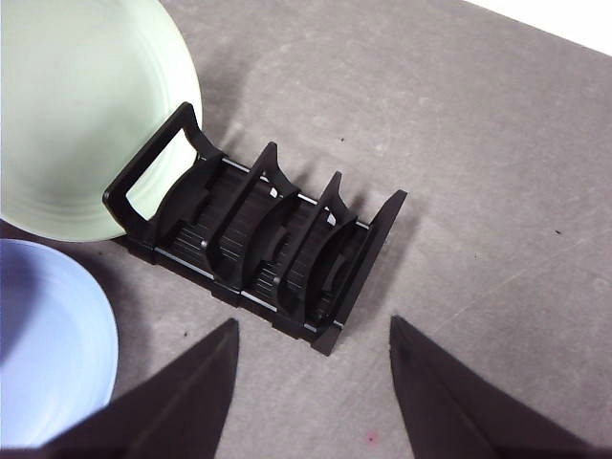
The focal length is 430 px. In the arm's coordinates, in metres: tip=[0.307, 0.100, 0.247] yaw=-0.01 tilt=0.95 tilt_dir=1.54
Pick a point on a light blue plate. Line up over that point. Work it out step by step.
Light blue plate: at (58, 351)
Going straight down, the gripper lands at: (299, 437)
Error right in the image ≈ -0.174 m
Error up in the image ≈ 0.050 m
Image right, in the arm's axes = (cos(yaw), sin(yaw)) = (cos(-0.01), sin(-0.01)) = (1.000, -0.010)
Image up, in the arm's axes = (-sin(yaw), cos(yaw)) = (0.010, 1.000)
Move = error right × image right + error up × image up = -0.174 × (1.000, -0.010) + 0.050 × (0.010, 1.000) = (-0.173, 0.052) m
New position = tip + move = (0.307, 0.100) + (-0.173, 0.052) = (0.134, 0.152) m
Length of the move = √((-0.173)² + 0.052²) = 0.181 m
Lined up to begin with (within 0.02 m)? 0.181 ≥ 0.02, so no
